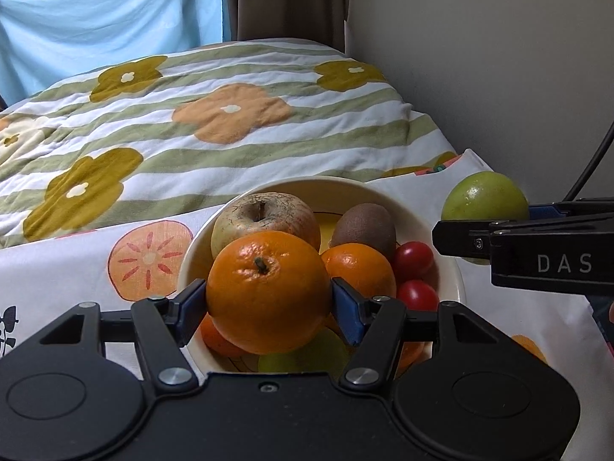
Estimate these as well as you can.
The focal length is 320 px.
From the image, the width of the orange near 268,287 is estimated at 52 mm.
Of the flowered quilt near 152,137 and the orange near 268,287, the more distant from the viewpoint is the flowered quilt.
From the lens, the small green fruit near 325,352 is about 147 mm away.
Taking depth into account, the flowered quilt near 152,137 and the small green fruit near 325,352 are 652 mm apart.
